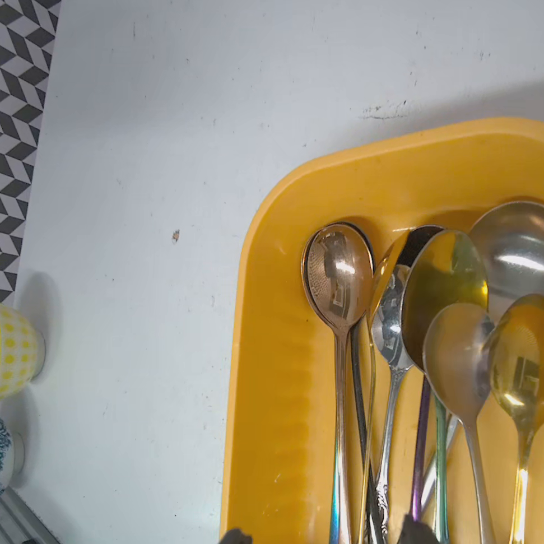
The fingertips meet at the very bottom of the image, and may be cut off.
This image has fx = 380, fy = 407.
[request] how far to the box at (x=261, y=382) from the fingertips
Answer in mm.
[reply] Approx. 112 millimetres
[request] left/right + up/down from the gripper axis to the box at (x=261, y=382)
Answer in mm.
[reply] 22 millimetres to the left, 30 millimetres down
